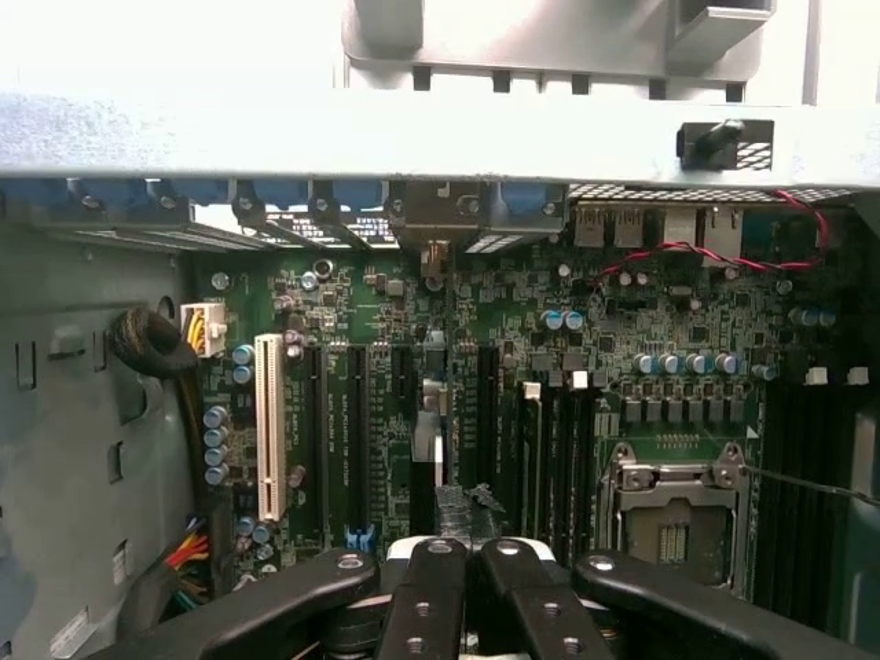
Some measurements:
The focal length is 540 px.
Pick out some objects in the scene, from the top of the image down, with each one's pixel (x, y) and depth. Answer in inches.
blue capacitor: [553, 321]; 9.8 in
blue capacitor: [574, 321]; 9.9 in
black cable bundle: [142, 338]; 7.6 in
white expansion slot: [270, 355]; 9.6 in
blue capacitor: [242, 355]; 9.8 in
black memory slot: [487, 356]; 10.0 in
black memory slot: [402, 356]; 9.8 in
blue capacitor: [241, 374]; 9.8 in
black memory slot: [315, 403]; 9.9 in
green motherboard: [583, 404]; 10.2 in
blue capacitor: [213, 418]; 9.8 in
black memory slot: [583, 428]; 10.3 in
black memory slot: [358, 429]; 10.1 in
blue capacitor: [212, 437]; 9.8 in
blue capacitor: [213, 457]; 9.9 in
blue capacitor: [216, 475]; 9.9 in
blue capacitor: [245, 525]; 10.0 in
blue capacitor: [261, 532]; 10.1 in

